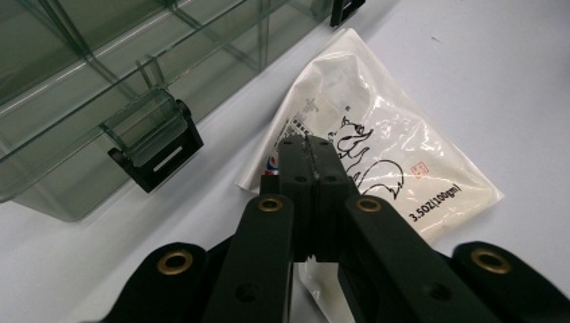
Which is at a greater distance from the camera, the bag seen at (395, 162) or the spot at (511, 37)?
spot at (511, 37)
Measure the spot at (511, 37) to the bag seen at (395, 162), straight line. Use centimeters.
12.6
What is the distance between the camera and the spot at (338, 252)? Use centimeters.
6.7
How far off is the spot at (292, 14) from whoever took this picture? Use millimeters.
124
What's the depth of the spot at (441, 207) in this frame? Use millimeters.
101
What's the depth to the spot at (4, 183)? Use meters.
0.067
